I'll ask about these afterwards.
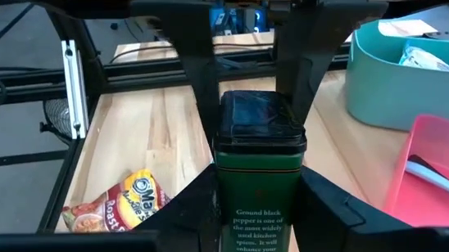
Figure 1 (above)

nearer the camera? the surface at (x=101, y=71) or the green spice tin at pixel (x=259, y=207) the green spice tin at pixel (x=259, y=207)
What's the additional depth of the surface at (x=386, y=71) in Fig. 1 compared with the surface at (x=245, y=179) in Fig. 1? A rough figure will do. ~9 inches
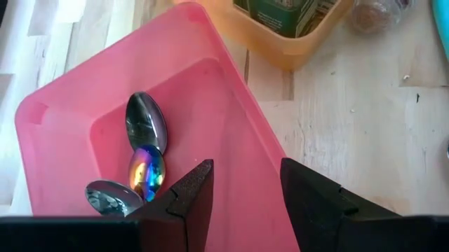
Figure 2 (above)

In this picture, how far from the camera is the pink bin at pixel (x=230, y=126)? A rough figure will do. ~9 inches
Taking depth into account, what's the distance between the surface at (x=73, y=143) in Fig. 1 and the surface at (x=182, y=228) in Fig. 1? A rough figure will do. ~16 inches
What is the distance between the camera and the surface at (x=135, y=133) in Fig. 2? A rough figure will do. ~8 inches
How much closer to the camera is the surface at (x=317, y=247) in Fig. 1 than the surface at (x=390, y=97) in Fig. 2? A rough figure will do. 5 inches
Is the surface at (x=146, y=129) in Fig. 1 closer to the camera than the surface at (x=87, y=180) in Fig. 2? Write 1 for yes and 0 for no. 0
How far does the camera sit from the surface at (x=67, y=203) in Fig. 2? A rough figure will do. ~8 inches
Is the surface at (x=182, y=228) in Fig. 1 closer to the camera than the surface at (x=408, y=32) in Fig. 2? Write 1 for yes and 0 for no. 1
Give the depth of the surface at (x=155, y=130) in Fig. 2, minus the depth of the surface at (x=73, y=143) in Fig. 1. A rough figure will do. -8 inches
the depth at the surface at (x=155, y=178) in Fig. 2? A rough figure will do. ~8 inches
